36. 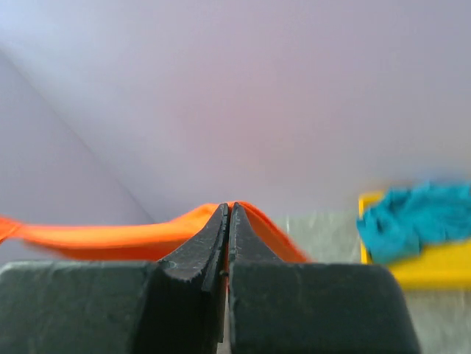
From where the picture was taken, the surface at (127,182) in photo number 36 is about 107cm away.
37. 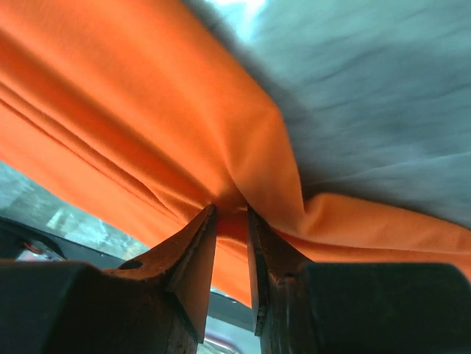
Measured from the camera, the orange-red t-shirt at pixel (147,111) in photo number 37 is 12cm away.
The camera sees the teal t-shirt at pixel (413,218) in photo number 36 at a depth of 69cm.
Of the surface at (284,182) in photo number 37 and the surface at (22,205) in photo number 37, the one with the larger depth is the surface at (22,205) in photo number 37.
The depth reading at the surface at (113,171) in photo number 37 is 16cm.
